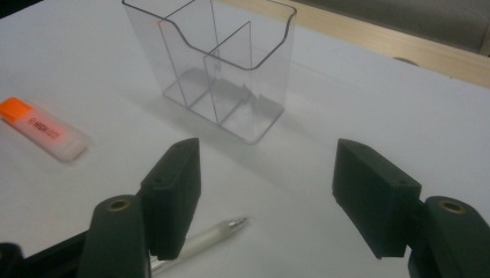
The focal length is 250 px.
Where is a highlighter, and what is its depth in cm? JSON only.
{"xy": [58, 138], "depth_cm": 23.2}
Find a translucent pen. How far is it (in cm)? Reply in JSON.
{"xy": [225, 228], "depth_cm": 18.7}
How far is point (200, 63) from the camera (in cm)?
19.2
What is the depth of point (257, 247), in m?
0.182
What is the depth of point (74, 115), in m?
0.267
